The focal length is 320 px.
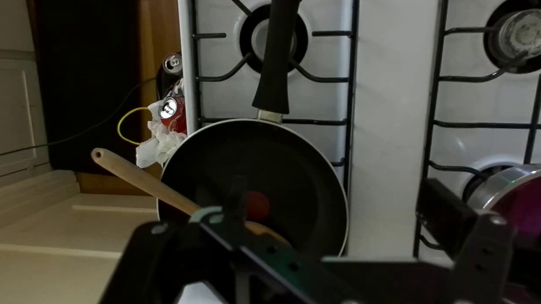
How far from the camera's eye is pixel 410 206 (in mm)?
469

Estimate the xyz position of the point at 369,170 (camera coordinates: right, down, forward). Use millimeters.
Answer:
(145, 28, 468)

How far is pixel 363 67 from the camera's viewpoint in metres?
0.438

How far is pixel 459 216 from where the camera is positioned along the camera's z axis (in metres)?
0.125

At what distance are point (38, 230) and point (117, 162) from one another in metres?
1.112

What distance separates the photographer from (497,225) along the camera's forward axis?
0.365ft

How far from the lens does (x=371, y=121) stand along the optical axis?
1.482 feet

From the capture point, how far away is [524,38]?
409 mm

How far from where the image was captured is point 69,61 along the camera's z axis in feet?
4.862

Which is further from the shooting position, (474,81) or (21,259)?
(21,259)

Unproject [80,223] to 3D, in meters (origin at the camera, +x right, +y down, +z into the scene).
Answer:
(-0.773, 0.289, 1.294)

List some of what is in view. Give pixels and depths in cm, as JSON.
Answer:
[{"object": "spoon", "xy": [137, 176], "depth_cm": 42.1}, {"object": "bowl", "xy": [503, 183], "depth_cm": 35.6}]

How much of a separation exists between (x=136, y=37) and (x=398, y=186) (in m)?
1.346

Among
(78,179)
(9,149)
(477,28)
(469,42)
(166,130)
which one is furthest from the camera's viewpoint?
(78,179)

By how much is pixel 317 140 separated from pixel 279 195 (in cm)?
10.2

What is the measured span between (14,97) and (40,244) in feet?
2.350

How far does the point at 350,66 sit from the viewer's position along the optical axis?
44.3 cm

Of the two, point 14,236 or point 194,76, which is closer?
point 194,76
